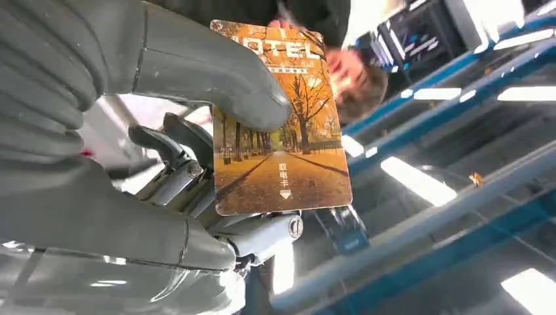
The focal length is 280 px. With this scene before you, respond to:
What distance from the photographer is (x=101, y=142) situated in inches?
48.42

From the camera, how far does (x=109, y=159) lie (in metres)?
1.24

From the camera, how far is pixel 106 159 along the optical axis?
123.9 centimetres
